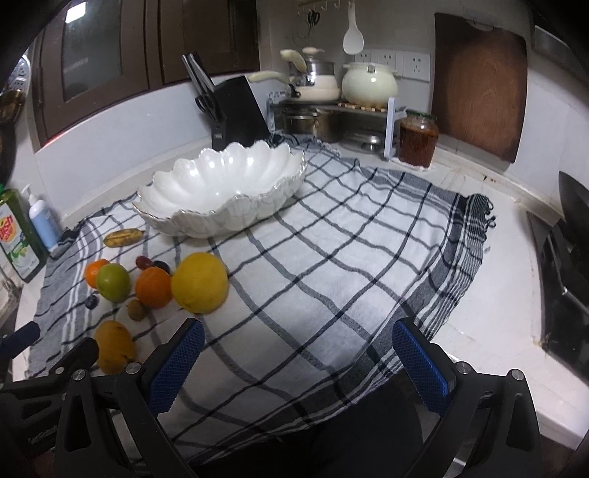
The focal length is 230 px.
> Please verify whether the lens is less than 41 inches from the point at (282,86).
yes
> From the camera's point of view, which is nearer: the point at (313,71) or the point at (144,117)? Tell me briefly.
The nearer one is the point at (144,117).
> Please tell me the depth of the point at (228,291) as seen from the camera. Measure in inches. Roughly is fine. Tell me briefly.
The depth is 8 inches.
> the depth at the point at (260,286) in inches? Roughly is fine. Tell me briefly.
It's roughly 9 inches from the lens.
